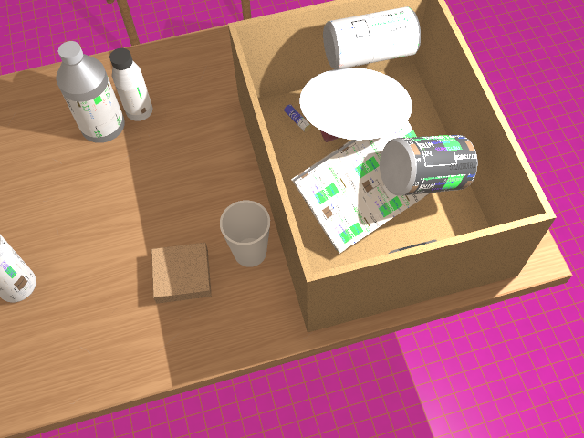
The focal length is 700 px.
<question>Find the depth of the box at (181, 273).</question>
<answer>941 millimetres</answer>
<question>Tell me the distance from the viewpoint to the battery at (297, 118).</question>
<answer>1067 millimetres</answer>
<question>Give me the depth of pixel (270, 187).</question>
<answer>930 millimetres</answer>
